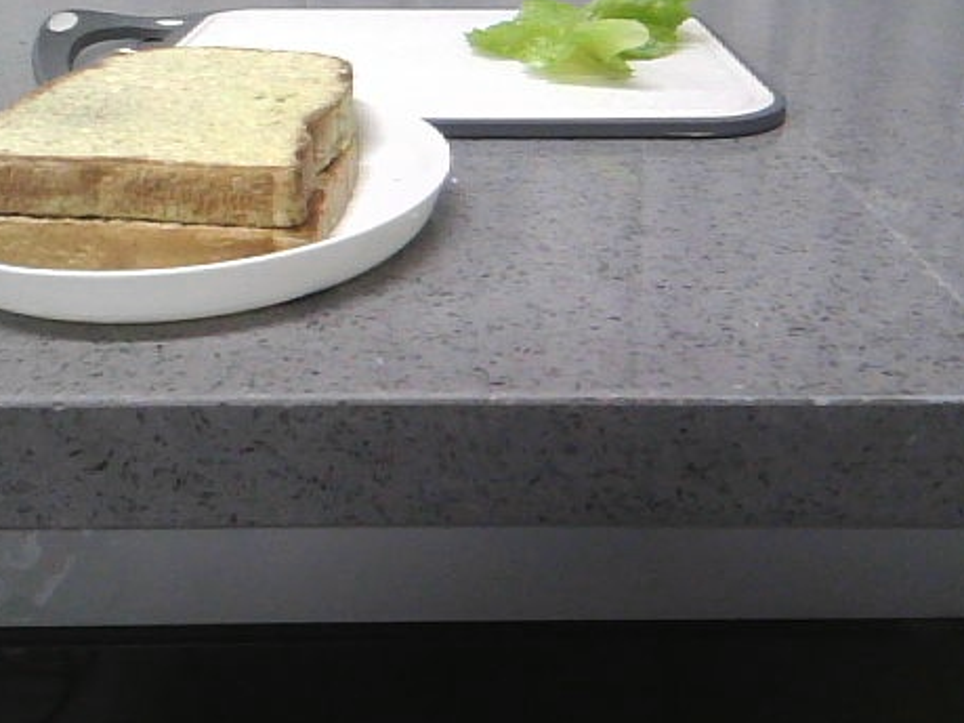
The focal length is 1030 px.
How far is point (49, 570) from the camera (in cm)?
30.2
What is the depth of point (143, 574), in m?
0.30
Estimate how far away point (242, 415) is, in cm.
25.9
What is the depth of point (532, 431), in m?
0.26
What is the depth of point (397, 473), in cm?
26.6
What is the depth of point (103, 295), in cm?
27.5
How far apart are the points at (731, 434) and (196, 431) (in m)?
0.14
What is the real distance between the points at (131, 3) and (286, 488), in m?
0.69
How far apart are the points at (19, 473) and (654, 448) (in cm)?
16.3
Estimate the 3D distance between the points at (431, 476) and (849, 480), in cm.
10.8
